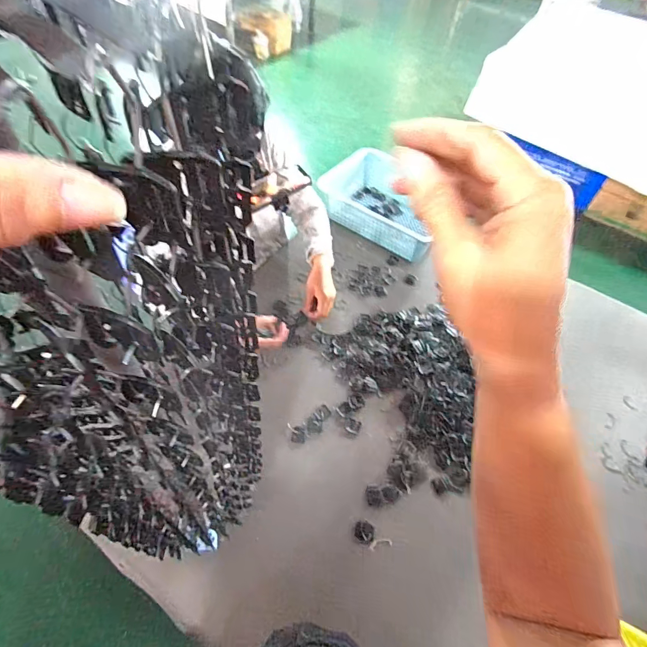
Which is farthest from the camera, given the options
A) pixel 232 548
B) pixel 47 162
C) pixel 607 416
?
pixel 607 416

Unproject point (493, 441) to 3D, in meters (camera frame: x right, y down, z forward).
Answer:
(0.099, 0.069, 0.225)

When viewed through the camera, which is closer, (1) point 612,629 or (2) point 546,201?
(2) point 546,201

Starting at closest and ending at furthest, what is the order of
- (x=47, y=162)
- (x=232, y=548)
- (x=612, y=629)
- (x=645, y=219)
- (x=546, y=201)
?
1. (x=47, y=162)
2. (x=546, y=201)
3. (x=612, y=629)
4. (x=232, y=548)
5. (x=645, y=219)

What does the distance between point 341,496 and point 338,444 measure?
0.325 ft

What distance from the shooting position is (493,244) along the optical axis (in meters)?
0.165

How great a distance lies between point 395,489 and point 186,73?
754mm

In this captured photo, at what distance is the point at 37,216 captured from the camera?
0.304ft

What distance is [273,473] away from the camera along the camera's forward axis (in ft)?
2.457

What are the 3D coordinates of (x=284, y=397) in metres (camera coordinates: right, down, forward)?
(-0.085, 0.161, 0.847)

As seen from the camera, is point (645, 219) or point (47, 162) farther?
point (645, 219)

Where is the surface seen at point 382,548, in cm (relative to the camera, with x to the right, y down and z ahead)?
(10.6, 40.1, 68.8)

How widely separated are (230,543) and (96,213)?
0.707m

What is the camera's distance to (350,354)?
918 mm

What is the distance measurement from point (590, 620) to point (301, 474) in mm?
577

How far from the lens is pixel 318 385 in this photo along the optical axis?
2.850ft

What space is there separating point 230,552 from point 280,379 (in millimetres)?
343

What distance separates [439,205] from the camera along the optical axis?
17.9 cm

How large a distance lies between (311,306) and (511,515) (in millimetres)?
729

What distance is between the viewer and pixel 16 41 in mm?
106

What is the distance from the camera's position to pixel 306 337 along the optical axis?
0.936 meters

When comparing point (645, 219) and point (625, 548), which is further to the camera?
point (645, 219)

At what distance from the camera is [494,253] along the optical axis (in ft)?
0.540
